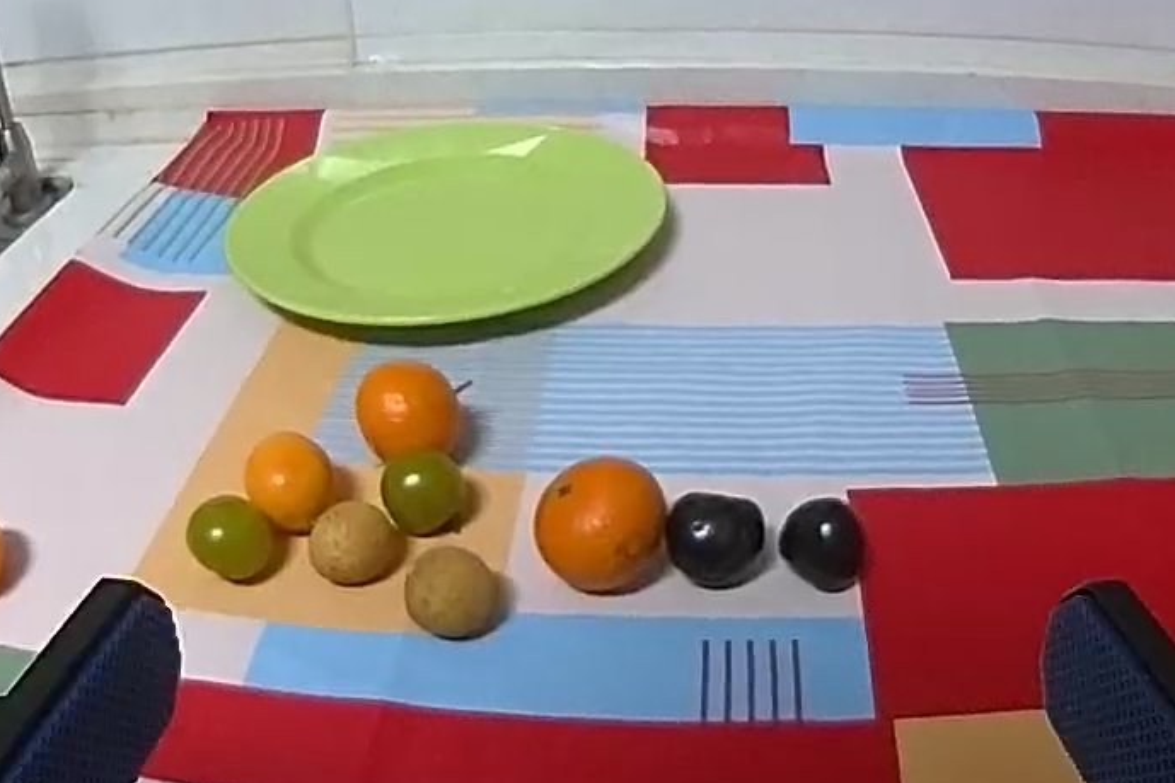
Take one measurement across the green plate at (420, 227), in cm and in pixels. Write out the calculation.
True size ≈ 21.4 cm
Edge pixels: (228, 255), (663, 193)
Size in the image = √((663 - 228)² + (255 - 193)²) = 439 px
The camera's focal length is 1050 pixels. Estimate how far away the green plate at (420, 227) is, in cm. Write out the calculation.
Distance from the camera = focal length · true size / size in the image = 1050 · 21.4 / 439 = 51.2 cm
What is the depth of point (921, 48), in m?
0.613
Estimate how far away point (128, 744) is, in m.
0.090
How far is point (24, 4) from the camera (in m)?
0.646
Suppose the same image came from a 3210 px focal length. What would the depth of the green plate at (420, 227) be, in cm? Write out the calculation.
Distance from the camera = focal length · true size / size in the image = 3210 · 21.4 / 439 = 156.5 cm
